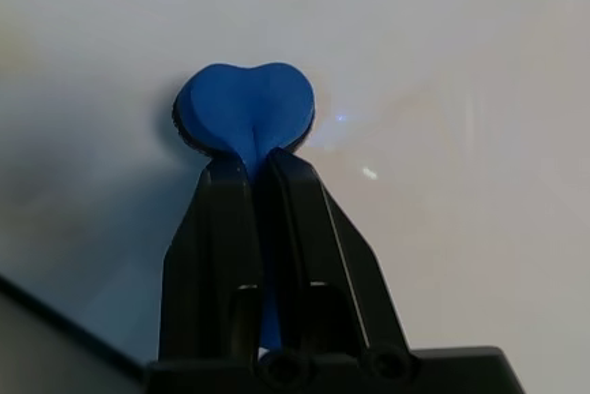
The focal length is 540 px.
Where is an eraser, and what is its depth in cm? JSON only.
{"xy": [247, 107], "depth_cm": 13.8}
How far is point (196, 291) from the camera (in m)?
0.09
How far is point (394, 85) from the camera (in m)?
0.17
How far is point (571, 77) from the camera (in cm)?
16.8
